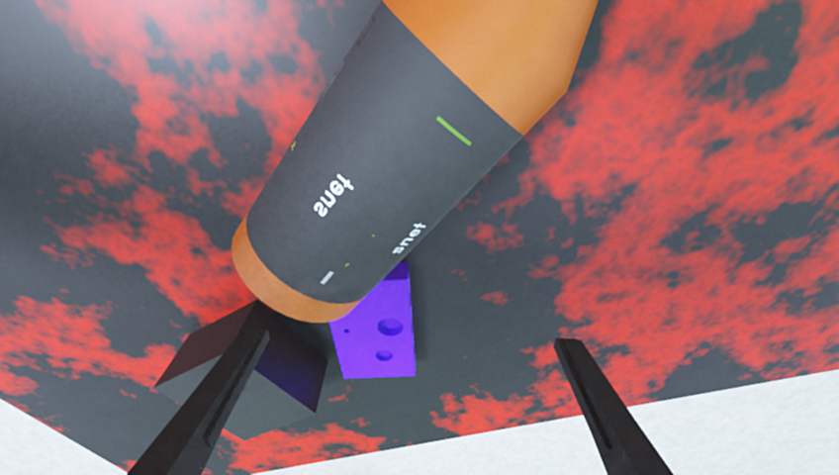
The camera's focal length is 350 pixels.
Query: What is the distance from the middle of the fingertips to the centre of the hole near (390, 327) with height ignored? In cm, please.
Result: 7.9 centimeters
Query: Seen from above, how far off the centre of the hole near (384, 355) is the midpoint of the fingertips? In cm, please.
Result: 10.8 centimeters
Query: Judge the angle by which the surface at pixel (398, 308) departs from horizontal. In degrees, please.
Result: 0 deg
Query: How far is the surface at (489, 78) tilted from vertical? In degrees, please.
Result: 86 deg
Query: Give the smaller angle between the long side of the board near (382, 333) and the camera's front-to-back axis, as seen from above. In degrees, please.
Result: 1 deg
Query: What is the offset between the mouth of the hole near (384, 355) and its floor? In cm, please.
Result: 0.4 centimeters
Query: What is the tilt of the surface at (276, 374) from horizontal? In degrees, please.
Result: 90 deg
